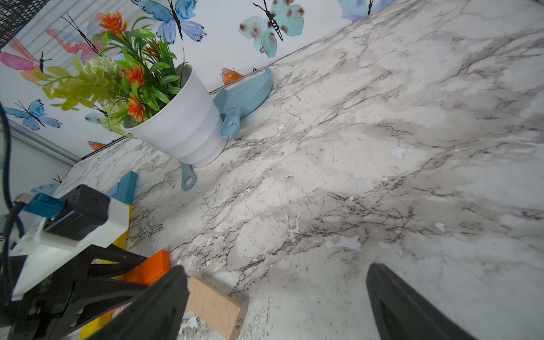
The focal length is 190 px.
The depth at the orange block near [146, 274] is 0.232 m.
In the gripper's forward direction, the gap from the tips to the plain wood block near [214, 307] measures 0.048 m.
Relative to my fingers, the orange block near [146, 274] is on my left.
In the wrist camera view, aligning the jaws with the plain wood block near [214, 307] takes a move of 0.059 m left and 0.111 m down.
